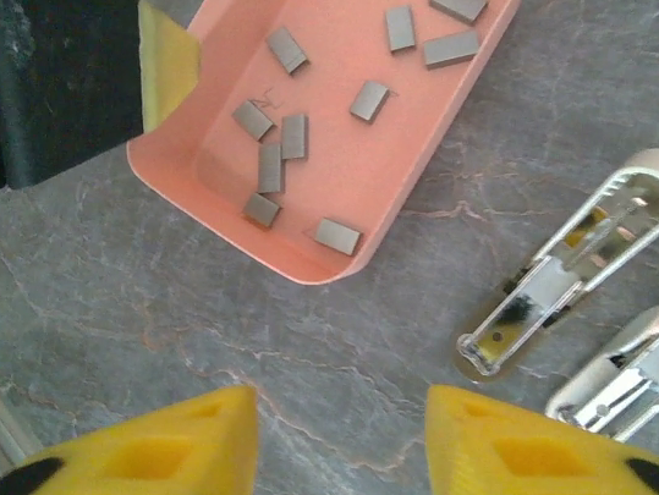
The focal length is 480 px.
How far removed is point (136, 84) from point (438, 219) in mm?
142

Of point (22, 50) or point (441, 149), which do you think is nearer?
point (22, 50)

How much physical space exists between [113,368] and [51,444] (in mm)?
57

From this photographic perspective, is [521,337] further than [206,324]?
No

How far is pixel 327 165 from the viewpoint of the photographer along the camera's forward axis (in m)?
0.240

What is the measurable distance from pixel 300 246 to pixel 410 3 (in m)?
0.136

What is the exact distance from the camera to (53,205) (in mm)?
296

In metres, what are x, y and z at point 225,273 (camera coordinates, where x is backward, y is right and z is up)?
(-0.252, -0.054, -0.013)

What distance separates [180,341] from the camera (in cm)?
25.6

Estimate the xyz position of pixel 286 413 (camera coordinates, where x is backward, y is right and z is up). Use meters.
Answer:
(-0.232, -0.020, -0.080)

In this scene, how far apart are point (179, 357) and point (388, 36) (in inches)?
7.76

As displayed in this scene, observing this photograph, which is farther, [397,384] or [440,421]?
[397,384]

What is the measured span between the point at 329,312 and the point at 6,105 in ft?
0.512

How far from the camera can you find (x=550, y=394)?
19.8 cm

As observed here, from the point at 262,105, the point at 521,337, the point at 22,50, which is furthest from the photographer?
the point at 262,105

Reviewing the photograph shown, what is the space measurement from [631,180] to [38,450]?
0.318 metres

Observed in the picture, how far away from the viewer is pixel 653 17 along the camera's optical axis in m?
0.203

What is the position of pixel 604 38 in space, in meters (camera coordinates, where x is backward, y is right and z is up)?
(-0.208, 0.125, 0.095)

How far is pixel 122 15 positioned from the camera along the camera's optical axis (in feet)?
0.400

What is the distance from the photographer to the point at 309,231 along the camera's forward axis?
0.782 ft

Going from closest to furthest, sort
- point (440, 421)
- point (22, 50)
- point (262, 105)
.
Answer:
point (440, 421)
point (22, 50)
point (262, 105)

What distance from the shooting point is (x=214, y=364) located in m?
0.248

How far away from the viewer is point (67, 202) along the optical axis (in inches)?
11.51
